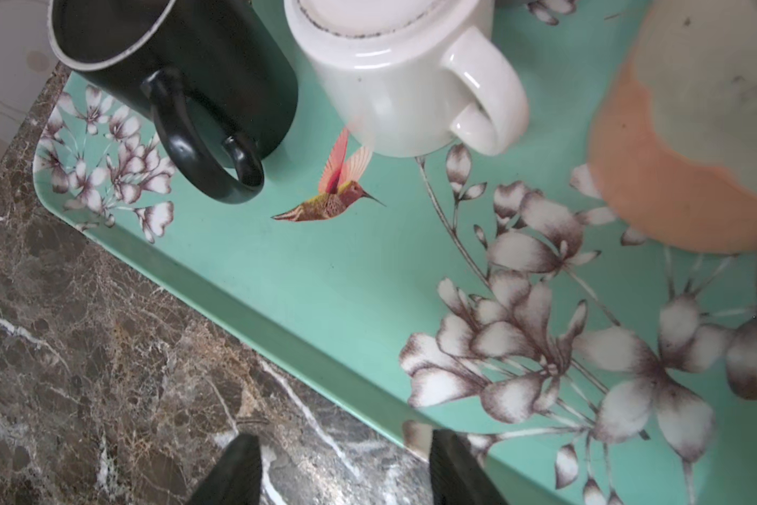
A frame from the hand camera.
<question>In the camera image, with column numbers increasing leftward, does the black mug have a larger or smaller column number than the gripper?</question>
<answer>Larger.</answer>
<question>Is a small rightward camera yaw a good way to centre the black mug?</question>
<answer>No.</answer>
